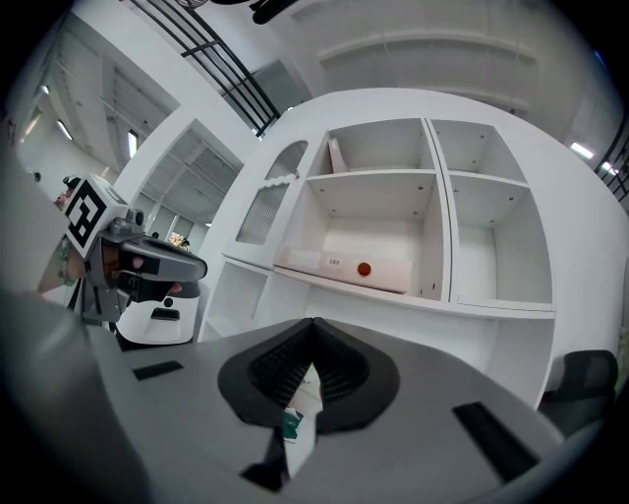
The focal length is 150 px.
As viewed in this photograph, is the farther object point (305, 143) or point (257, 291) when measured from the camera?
point (257, 291)

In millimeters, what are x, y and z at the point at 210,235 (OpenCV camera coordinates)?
(-932, -123, 1158)

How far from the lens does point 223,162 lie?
1509 millimetres

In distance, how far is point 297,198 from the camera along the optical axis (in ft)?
1.401

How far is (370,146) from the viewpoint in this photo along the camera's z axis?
535 millimetres

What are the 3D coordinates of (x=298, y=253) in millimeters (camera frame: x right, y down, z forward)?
(-42, 9, 349)

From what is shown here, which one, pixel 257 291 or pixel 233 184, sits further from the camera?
pixel 233 184

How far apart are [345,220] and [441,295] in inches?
17.89

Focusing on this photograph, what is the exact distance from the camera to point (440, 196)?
257 mm

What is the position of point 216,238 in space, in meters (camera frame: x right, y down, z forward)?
(-0.803, -0.088, 1.074)

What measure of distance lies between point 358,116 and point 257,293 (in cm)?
133.7

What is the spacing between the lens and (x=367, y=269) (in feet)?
0.877

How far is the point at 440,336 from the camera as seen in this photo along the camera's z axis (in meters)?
0.330

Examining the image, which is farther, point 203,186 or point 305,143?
point 203,186

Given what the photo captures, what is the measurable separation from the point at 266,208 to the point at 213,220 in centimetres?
112.9

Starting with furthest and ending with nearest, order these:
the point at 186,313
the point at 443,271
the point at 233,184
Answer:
the point at 233,184 > the point at 186,313 > the point at 443,271

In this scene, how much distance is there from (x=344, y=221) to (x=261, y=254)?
14.06 inches

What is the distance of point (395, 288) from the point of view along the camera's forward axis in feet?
0.776

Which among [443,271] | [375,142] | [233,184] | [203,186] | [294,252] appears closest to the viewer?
[443,271]

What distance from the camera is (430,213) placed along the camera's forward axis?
1.119 feet

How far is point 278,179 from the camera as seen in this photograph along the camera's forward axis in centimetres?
50.7

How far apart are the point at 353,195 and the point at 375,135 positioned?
29.9 centimetres

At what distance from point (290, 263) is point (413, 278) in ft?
1.250
